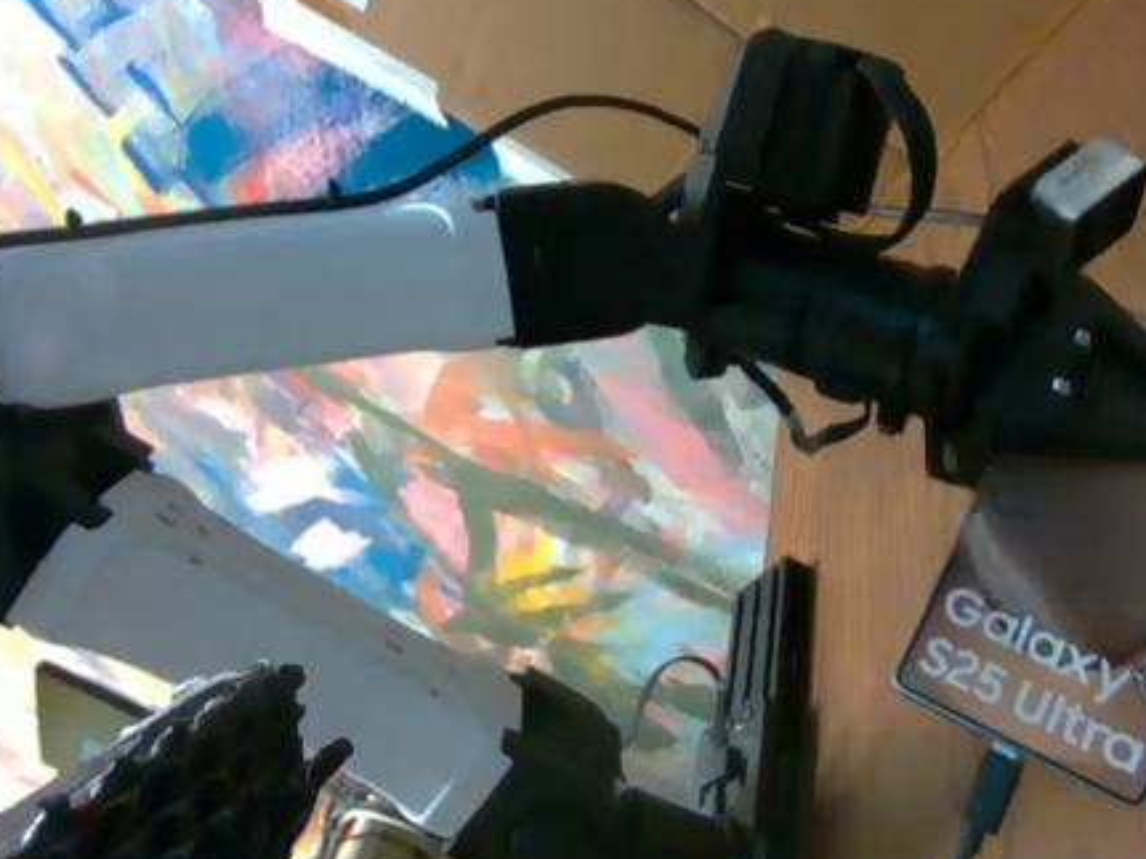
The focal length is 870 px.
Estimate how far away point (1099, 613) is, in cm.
27.1
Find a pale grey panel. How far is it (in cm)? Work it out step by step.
Position in the image: (176, 594)
Opposite edges: (65, 538), (503, 756)
Apparent span = √((503 - 65)² + (756 - 538)²) = 489 px
Actual span ≈ 18.9 cm
Depth = focal length · actual span / apparent span = 870 · 18.9 / 489 = 33.6 cm
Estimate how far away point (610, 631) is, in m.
1.350
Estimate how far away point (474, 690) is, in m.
0.385
